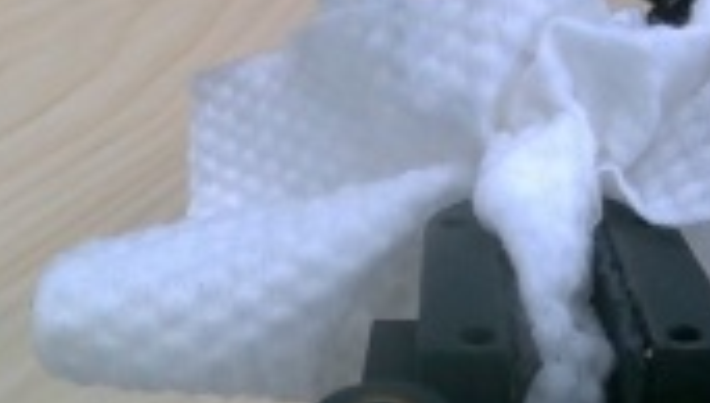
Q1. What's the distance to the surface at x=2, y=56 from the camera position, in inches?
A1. Around 11.5 in.

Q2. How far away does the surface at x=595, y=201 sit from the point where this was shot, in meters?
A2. Roughly 0.096 m.

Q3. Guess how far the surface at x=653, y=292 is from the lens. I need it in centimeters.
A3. Looks like 8.0 cm.

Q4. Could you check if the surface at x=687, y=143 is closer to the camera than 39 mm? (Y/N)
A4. N

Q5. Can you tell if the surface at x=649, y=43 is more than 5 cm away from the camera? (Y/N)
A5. Y

